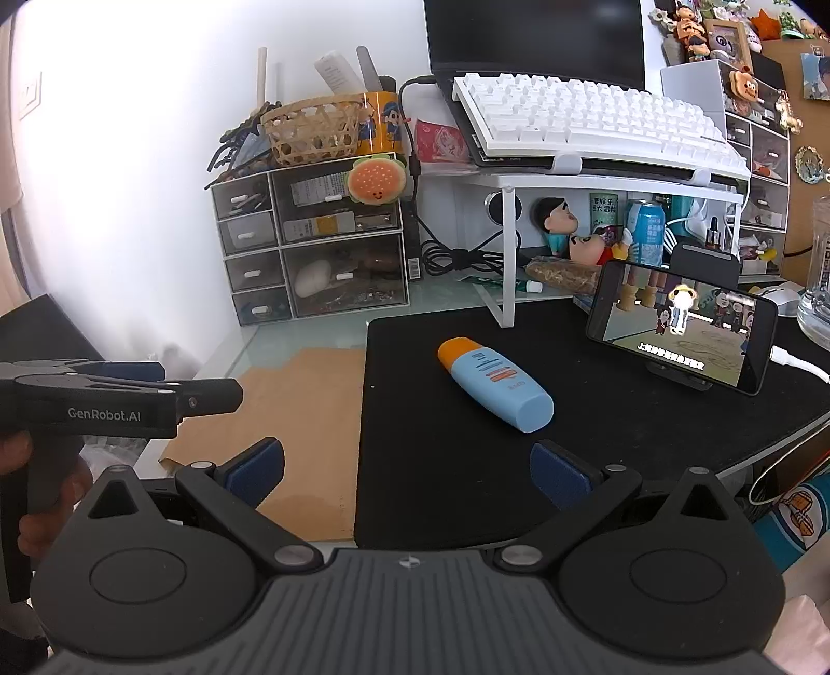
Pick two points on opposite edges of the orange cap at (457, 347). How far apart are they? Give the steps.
Physical size ≈ 3.0 cm
Edges: (440, 360), (470, 339)
Apparent size = √((470 - 440)² + (360 - 339)²) = 37 px
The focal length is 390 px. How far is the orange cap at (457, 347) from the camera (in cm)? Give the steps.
Distance from the camera = focal length × physical size / apparent size = 390 × 3.0 / 37 = 31.6 cm
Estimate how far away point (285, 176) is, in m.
0.40
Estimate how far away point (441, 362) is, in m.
0.31
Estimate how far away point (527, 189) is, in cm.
55.9
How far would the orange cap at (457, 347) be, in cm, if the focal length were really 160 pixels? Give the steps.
Distance from the camera = focal length × physical size / apparent size = 160 × 3.0 / 37 = 13.0 cm
